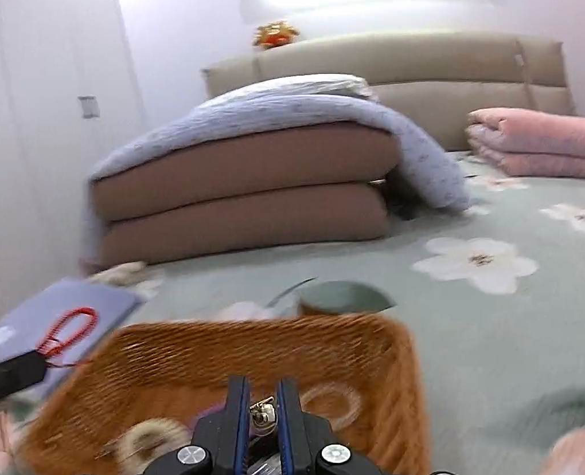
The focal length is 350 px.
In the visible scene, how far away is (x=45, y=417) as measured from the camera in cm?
20.4

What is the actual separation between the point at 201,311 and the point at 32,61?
1.517 meters

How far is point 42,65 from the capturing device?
117.7cm

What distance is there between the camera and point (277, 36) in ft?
5.262

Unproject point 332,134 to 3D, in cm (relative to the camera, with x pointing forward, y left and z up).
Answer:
(61.7, -7.4, 18.7)

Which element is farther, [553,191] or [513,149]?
[513,149]

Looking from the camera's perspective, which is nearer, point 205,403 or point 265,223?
point 205,403

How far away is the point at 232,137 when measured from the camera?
0.642 metres

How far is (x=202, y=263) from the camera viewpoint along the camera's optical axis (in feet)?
2.156

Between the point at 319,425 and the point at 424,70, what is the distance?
172.4cm

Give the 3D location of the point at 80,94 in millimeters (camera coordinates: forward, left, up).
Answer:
(1435, 1023, 771)

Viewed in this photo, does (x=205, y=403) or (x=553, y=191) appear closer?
(x=205, y=403)

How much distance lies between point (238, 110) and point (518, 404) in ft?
2.015

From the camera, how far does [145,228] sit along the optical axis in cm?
68.8

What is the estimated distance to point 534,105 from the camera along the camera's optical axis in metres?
1.353

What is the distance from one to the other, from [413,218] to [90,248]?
2.409ft

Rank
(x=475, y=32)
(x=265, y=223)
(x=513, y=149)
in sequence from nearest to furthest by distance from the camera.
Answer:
(x=265, y=223)
(x=513, y=149)
(x=475, y=32)

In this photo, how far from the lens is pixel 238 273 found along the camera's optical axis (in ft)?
1.904

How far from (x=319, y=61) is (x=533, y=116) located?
3.224 feet

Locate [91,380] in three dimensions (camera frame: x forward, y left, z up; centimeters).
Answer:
(26.4, 18.4, -12.6)

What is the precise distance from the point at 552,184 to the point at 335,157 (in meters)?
0.786

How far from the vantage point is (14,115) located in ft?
3.412

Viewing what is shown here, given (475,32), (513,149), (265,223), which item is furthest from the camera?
(475,32)
